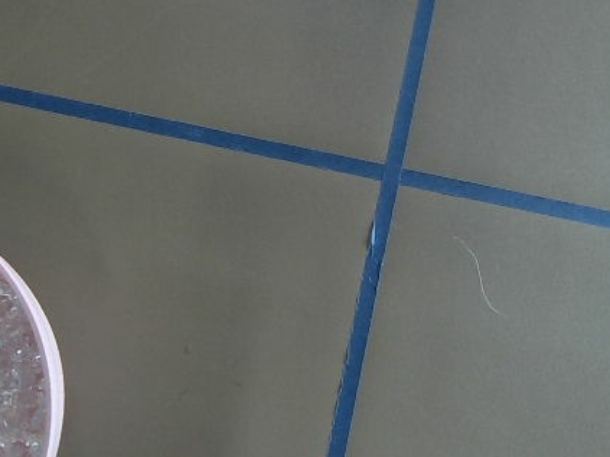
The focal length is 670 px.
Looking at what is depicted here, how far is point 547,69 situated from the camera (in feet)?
1.338

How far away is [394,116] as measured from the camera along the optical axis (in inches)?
15.84

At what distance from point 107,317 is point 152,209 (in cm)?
6.8

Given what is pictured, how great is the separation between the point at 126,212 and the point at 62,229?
38 mm

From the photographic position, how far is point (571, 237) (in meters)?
0.397

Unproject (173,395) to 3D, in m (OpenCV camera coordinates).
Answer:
(-0.075, 0.096, 0.380)

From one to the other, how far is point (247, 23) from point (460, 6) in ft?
0.431

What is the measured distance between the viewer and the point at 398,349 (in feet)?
1.269

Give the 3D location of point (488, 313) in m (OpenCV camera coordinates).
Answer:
(0.106, 0.049, 0.391)

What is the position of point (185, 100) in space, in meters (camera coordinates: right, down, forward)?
(-0.072, -0.077, 0.400)

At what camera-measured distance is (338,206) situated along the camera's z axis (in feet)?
1.296

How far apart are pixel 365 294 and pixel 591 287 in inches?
5.20

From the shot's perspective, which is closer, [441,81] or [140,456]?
[140,456]

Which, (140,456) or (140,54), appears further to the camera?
(140,54)

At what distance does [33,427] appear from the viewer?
0.341 meters

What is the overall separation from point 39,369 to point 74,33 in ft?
0.661

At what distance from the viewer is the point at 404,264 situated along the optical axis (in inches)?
15.44

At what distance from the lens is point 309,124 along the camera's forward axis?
40.0cm

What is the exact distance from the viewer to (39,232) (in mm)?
388

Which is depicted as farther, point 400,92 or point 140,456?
point 400,92

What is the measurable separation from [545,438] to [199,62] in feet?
0.980
